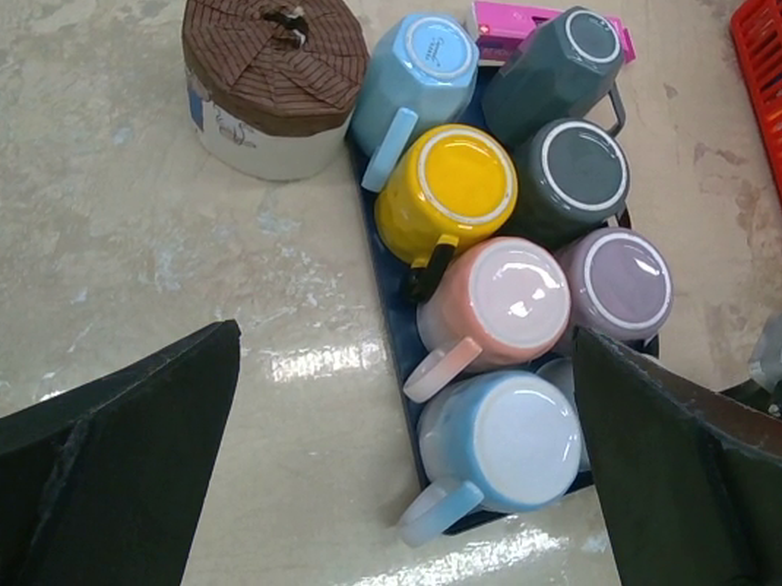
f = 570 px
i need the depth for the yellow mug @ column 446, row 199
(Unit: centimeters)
approx. 37.7 cm

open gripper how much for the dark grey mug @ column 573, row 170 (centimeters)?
approx. 8.2 cm

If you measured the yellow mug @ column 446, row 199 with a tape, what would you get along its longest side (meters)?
approx. 0.114 m

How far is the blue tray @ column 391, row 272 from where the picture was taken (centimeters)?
approx. 43.7 cm

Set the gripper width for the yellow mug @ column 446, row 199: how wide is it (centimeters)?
approx. 7.5 cm

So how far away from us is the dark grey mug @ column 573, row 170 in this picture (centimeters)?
approx. 41.4 cm

